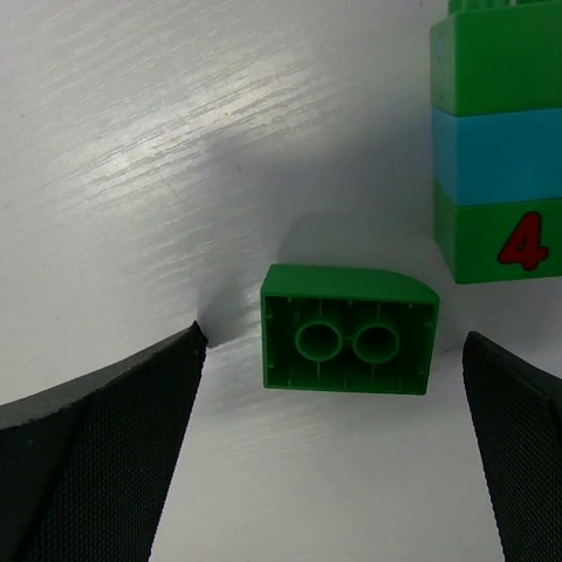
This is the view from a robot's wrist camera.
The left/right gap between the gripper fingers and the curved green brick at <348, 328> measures 6 mm right.
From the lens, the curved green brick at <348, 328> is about 130 mm away.
